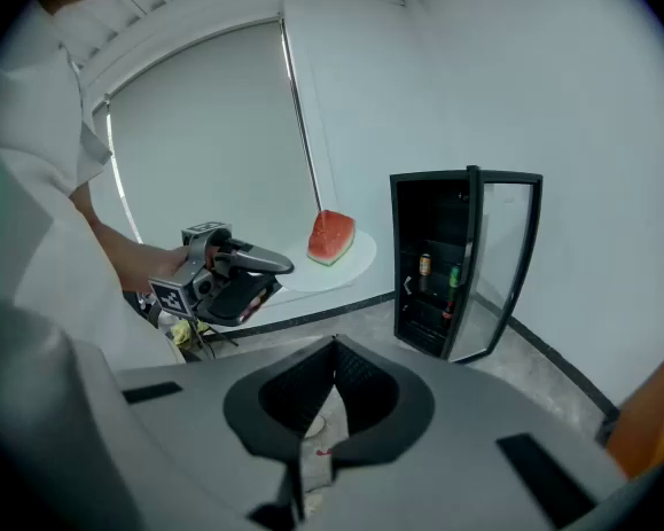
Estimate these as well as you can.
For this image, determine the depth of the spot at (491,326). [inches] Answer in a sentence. Its depth is about 29.1 inches.
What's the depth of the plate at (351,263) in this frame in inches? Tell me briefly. Approximately 8.3 inches.
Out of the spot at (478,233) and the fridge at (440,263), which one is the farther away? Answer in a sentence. I'd go with the fridge at (440,263).
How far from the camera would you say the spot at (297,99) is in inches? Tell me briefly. Somewhere near 33.2 inches.
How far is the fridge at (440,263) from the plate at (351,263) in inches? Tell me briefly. Straight line: 36.6 inches.
